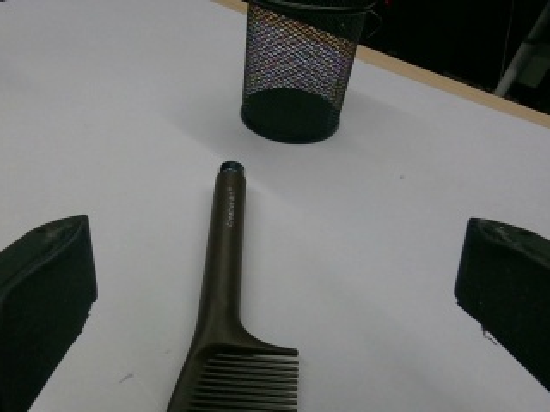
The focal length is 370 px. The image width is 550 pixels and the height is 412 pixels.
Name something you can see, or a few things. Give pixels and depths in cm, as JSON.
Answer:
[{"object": "comb", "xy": [227, 301], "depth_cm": 16.6}]

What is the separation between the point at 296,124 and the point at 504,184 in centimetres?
15.7

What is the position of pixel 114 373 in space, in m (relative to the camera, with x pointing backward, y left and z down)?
(-0.151, 0.068, 0.071)

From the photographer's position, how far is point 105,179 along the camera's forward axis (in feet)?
0.777

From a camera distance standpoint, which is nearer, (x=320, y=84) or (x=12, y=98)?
(x=320, y=84)

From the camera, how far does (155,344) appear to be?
0.534 ft

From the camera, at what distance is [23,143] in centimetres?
25.4

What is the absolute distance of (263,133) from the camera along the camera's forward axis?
29.2 centimetres

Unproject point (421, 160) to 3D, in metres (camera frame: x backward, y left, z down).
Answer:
(-0.294, -0.111, -0.035)

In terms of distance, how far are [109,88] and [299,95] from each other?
0.179m

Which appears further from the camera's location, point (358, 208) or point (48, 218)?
point (358, 208)

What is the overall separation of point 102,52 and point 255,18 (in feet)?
0.713

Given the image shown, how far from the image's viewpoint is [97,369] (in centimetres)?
15.1

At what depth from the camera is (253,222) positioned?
0.226 m

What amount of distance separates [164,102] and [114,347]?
22.3 cm

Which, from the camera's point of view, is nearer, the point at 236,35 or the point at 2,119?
the point at 2,119

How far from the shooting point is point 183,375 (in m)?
0.146

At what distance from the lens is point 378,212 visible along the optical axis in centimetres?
24.5
